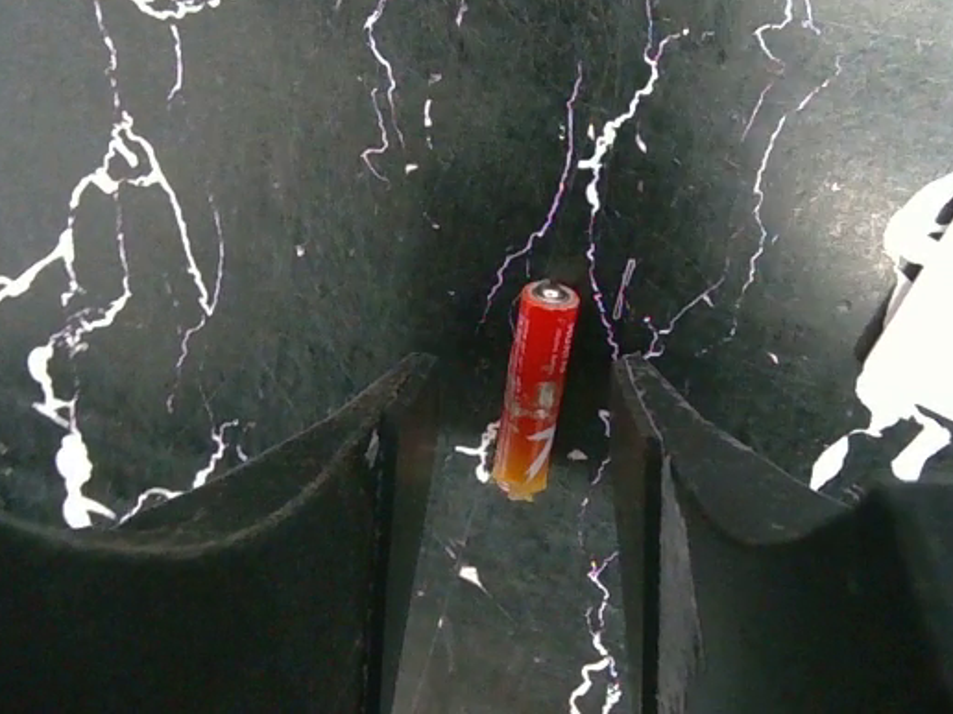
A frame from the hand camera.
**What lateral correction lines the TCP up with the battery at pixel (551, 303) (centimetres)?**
0.6cm to the right

